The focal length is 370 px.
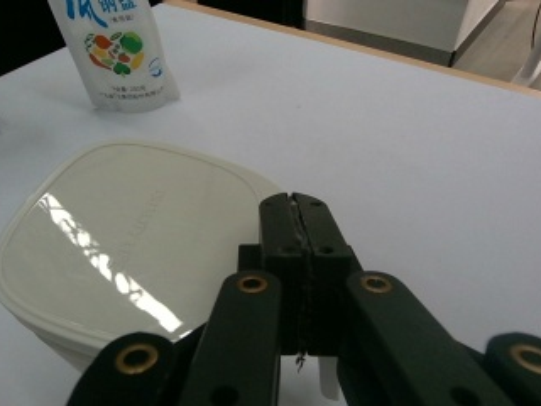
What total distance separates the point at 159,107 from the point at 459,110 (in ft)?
0.953

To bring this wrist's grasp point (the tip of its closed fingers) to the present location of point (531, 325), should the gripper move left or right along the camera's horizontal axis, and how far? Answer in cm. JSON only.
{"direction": "right", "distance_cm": 14.2}

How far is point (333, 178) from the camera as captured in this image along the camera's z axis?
29.5 cm

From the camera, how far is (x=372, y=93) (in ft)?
1.213

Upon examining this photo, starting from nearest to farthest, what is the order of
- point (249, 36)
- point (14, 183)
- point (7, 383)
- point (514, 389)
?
point (514, 389)
point (7, 383)
point (14, 183)
point (249, 36)

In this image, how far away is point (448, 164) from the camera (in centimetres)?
29.8

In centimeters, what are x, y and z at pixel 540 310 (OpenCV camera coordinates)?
(15.5, 6.2, 21.6)

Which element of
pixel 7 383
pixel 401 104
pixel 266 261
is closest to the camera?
pixel 266 261

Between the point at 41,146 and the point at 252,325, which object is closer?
the point at 252,325

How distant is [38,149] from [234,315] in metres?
0.364

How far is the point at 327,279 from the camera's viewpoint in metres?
0.080

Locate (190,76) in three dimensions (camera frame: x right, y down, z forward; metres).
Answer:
(-0.092, -0.143, 0.414)

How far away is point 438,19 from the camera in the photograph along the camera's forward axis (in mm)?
1494

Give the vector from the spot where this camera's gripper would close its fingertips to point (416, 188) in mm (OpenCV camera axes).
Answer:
(106, -17, 170)

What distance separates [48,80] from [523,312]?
0.513 meters

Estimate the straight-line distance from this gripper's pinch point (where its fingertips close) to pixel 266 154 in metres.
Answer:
0.212

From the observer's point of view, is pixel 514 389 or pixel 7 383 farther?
pixel 7 383

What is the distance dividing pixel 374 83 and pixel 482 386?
0.373m

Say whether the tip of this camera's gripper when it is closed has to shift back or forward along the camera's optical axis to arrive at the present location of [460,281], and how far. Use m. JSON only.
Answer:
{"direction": "forward", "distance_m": 0.118}

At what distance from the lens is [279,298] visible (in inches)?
2.68

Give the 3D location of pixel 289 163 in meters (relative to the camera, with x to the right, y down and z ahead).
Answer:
(0.016, -0.033, 0.310)

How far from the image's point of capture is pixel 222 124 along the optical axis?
351 millimetres

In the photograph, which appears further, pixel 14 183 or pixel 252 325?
pixel 14 183

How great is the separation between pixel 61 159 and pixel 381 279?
13.46 inches

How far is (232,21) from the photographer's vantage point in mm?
511

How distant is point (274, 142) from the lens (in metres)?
0.329

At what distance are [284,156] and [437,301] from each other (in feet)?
0.531
